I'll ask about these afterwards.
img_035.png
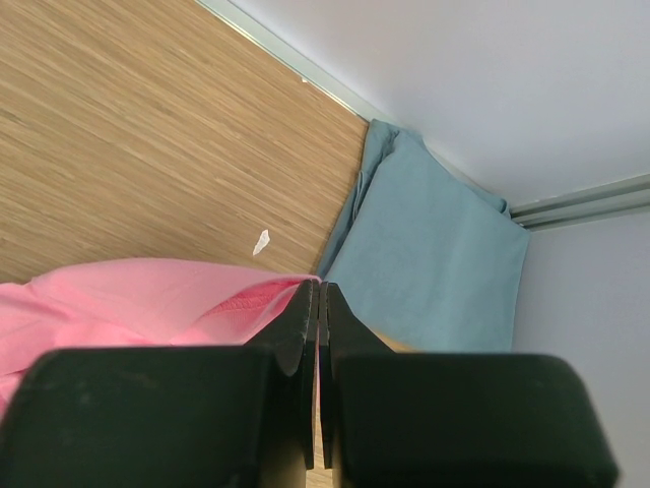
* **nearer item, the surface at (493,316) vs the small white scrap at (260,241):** the small white scrap at (260,241)
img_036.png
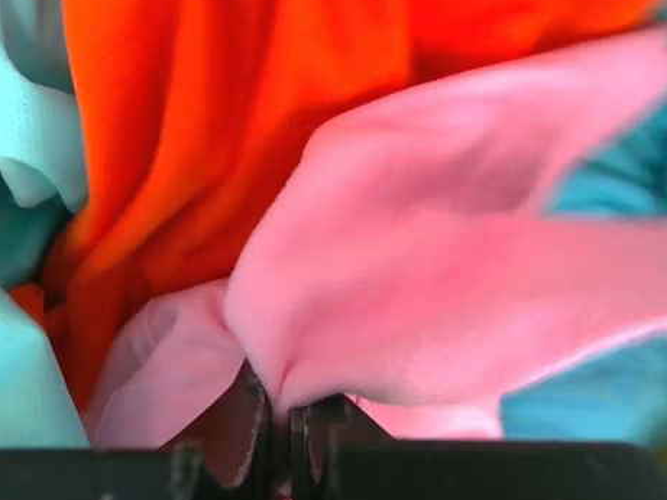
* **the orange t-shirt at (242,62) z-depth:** 14cm
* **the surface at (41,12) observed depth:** 13cm
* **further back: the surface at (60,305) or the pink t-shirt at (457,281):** the surface at (60,305)
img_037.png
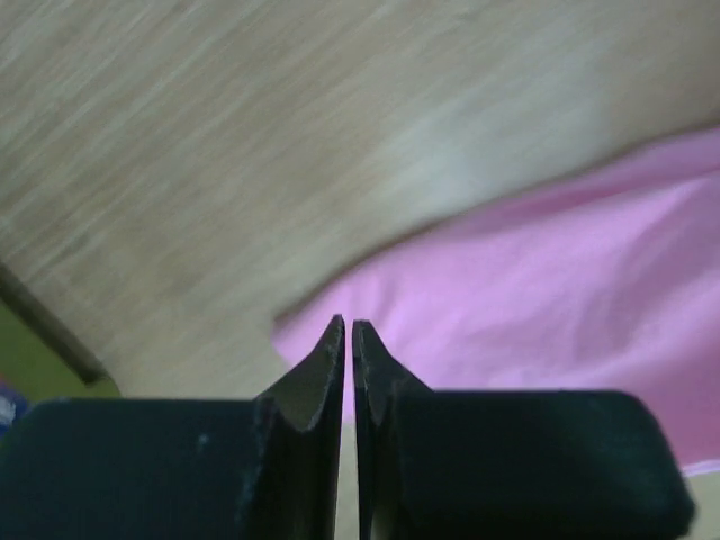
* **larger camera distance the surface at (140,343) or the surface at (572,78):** the surface at (140,343)
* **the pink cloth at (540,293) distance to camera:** 29cm
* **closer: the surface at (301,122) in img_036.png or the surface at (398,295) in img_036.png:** the surface at (398,295) in img_036.png
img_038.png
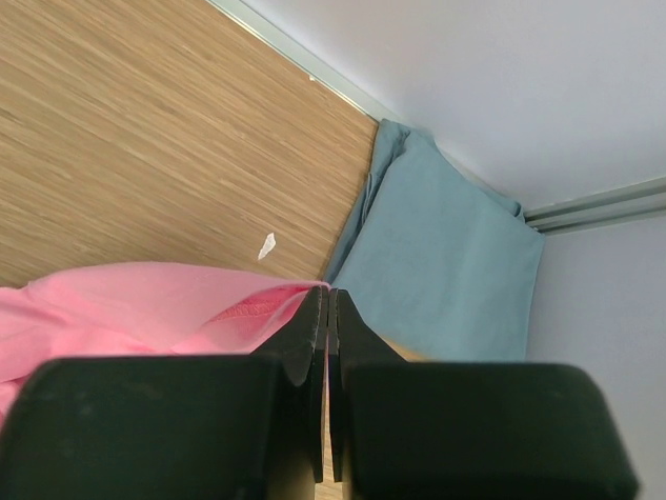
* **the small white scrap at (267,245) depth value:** 39cm
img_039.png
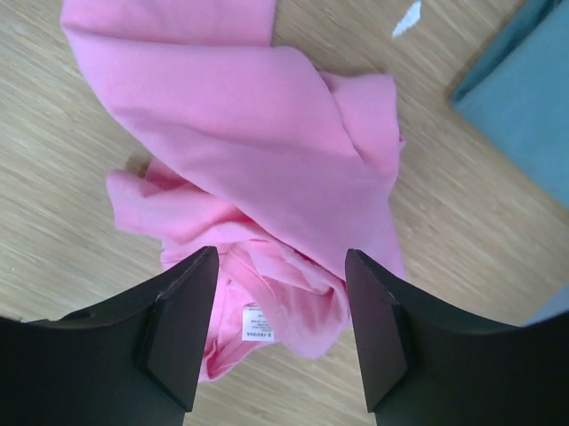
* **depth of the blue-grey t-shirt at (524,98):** 25cm
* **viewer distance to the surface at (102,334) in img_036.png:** 16cm
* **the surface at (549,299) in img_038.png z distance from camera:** 51cm
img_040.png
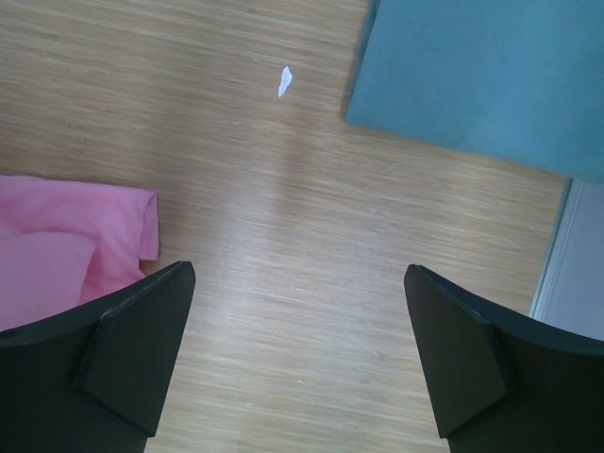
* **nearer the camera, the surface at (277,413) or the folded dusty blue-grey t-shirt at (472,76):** the folded dusty blue-grey t-shirt at (472,76)
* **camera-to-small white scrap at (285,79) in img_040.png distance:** 36cm
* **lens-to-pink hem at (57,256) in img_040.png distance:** 37cm
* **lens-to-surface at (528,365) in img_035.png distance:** 3cm
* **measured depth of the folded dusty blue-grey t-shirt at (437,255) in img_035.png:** 45cm
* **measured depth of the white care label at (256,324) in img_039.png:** 33cm
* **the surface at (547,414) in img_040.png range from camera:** 7cm
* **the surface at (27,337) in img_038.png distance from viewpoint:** 29cm
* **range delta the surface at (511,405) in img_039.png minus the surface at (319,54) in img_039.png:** -22cm
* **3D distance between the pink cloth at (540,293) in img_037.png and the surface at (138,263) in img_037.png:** 27cm
